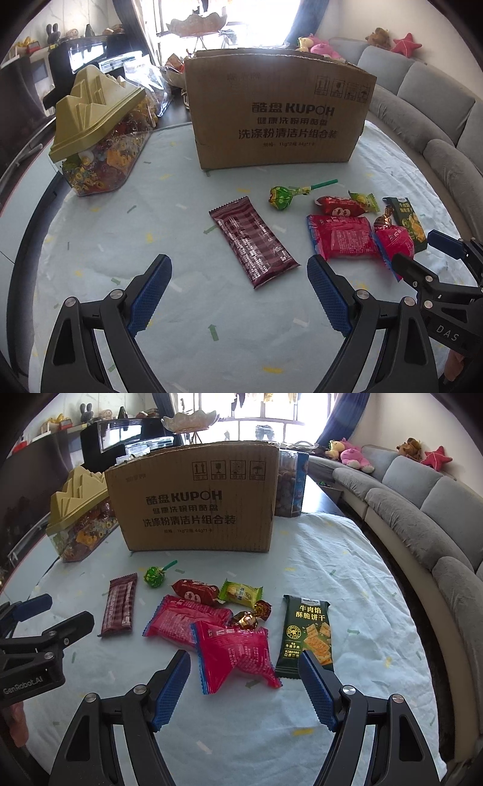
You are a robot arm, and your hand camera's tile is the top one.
- What is the direct line distance between the maroon bar seen at column 252, row 240 and the yellow peaked lid seen at column 96, row 130? (Unit: centimeters)
- A string stretched from the maroon bar seen at column 252, row 240 to the yellow peaked lid seen at column 96, row 130 would measure 22.4 cm.
- If I drew a straight line from the open cardboard box seen at column 278, row 112 to pixel column 94, row 117, how long would it be? (Unit: centimeters)
- From the open cardboard box seen at column 278, row 112 to pixel column 94, row 117 it is 23.1 cm.
- I need the actual distance from pixel column 372, row 124 to pixel column 206, row 200, not the on-screen one. (Unit: centimeters)
- The distance from pixel column 372, row 124 to pixel column 206, row 200 is 46.1 cm.
- The maroon bar seen at column 252, row 240 is it farther from camera than pixel column 372, row 124?
- no
- Distance of pixel column 366, row 177 relative to pixel column 91, row 163? (Unit: centimeters)
- The Euclidean distance from pixel column 91, row 163 to pixel column 366, row 177 measures 40.0 cm.
- Pixel column 153, row 130 and pixel column 302, row 231: distance? (Unit: centimeters)
- A straight line from pixel column 153, row 130 to pixel column 302, row 231 would be 35.0 cm long.
- Say the depth of the open cardboard box seen at column 278, row 112. (Unit: centimeters)
- Measured from the camera, the open cardboard box seen at column 278, row 112 is 18.6 cm away.
